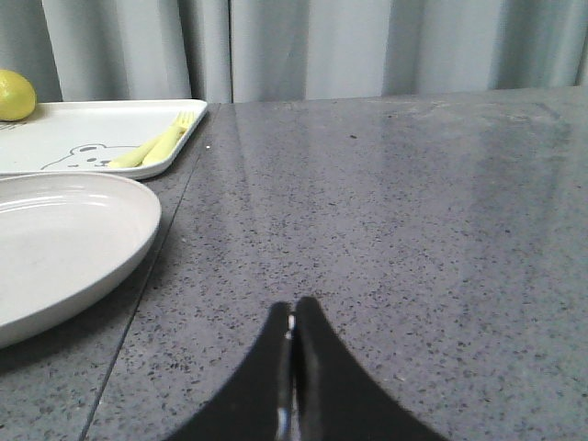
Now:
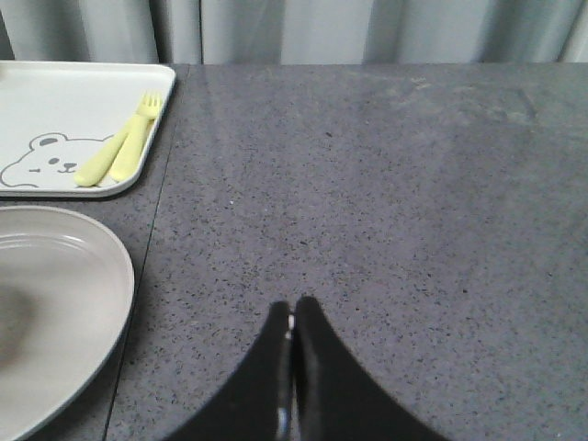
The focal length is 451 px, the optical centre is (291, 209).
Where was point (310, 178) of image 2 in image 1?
[336, 163]
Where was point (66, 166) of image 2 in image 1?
[103, 162]
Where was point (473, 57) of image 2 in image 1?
[489, 85]
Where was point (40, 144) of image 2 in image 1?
[80, 151]
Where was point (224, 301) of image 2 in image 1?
[251, 244]
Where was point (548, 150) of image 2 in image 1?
[578, 137]
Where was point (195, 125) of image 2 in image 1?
[224, 136]
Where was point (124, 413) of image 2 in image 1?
[144, 324]
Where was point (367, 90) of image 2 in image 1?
[389, 110]
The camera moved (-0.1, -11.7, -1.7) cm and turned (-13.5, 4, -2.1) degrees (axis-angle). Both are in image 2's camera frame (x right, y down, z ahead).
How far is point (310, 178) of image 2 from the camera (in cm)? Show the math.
In image 1: (336, 163)
Lens distortion: small
With the camera's turn undone = (336, 163) rotated by (13.5, -4, 2.1) degrees = (310, 53)
Parallax in y = 53 − 178 = -125 px
Pixels from centre = 53 − 209 = -156 px
Depth = (focal length × move down − pixels from centre × move ahead) ÷ parallax = (451 × (-11.7) − (-156) × (-1.7)) ÷ (-125) = (-5276.7 − 265.2) ÷ (-125) = -5541.9 ÷ (-125) = 44.3 cm
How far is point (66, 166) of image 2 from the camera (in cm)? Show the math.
In image 1: (103, 162)
Lens distortion: small
With the camera's turn undone = (103, 162) rotated by (13.5, -4, 2.1) degrees = (57, 38)
Parallax in y = 38 − 166 = -128 px
Pixels from centre = 38 − 209 = -171 px
Depth = (focal length × move down − pixels from centre × move ahead) ÷ parallax = (451 × (-11.7) − (-171) × (-1.7)) ÷ (-128) = (-5276.7 − 290.7) ÷ (-128) = -5567.4 ÷ (-128) = 43.5 cm
